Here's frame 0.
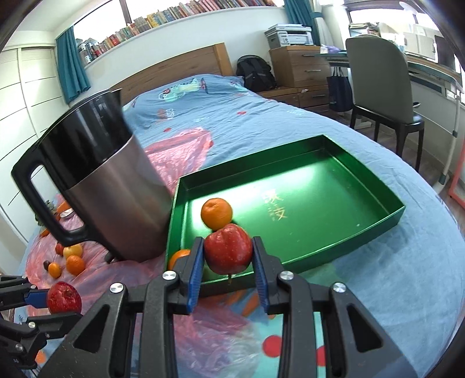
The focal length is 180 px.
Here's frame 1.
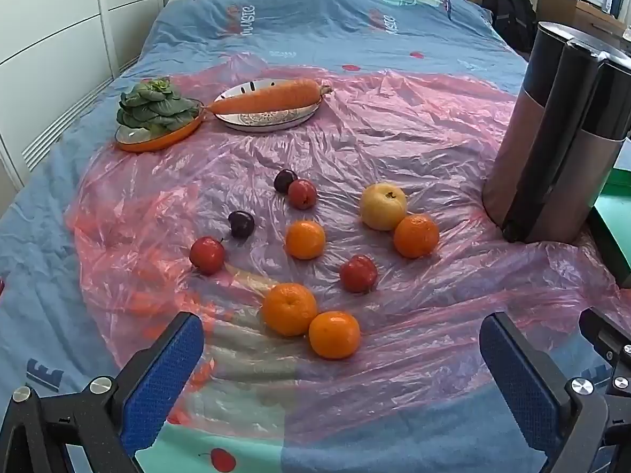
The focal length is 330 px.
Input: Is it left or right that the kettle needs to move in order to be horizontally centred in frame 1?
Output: left
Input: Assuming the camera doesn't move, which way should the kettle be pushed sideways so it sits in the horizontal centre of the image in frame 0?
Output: right
